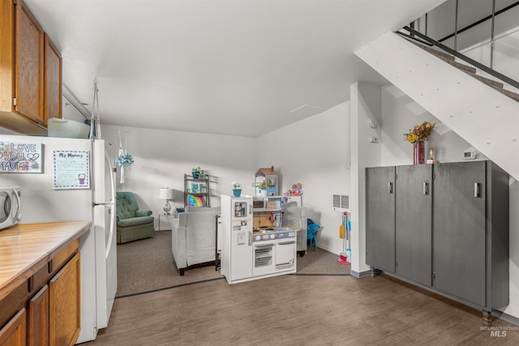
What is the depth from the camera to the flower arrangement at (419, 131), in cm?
300.0
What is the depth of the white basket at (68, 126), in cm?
217.6
